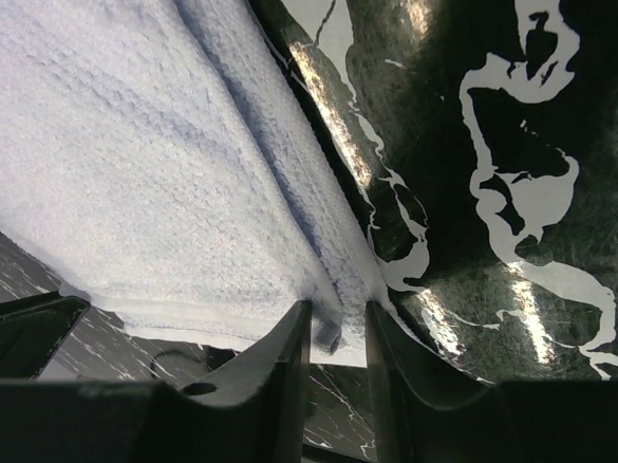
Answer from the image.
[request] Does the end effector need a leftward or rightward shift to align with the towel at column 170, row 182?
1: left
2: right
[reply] 1
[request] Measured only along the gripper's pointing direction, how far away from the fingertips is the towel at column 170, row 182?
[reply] 3 cm.
